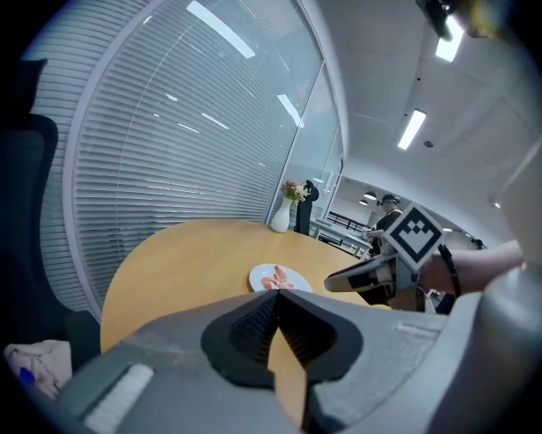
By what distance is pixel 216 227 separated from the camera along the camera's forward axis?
486 mm

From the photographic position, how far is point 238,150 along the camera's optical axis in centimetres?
61.1

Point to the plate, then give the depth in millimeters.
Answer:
(296, 281), 306 millimeters

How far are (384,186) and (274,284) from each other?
12.797 feet

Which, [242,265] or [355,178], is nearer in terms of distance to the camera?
[242,265]

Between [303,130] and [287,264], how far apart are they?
3.578 feet

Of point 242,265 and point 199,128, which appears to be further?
point 199,128

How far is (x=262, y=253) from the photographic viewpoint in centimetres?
41.3

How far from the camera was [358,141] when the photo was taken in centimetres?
285.2

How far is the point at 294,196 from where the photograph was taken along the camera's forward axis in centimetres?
68.1

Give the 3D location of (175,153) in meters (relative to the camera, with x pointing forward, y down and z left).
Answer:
(0.393, -0.229, 0.341)

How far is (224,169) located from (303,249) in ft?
1.700

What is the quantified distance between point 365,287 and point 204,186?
2.042 feet

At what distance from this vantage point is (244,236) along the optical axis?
1.629 ft

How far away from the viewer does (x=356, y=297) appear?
1.005 ft

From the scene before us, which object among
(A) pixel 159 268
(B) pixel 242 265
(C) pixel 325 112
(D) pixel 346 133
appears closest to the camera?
(A) pixel 159 268

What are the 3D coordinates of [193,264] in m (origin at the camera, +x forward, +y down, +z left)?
(0.242, 0.097, 0.160)

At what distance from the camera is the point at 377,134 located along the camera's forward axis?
226.4cm
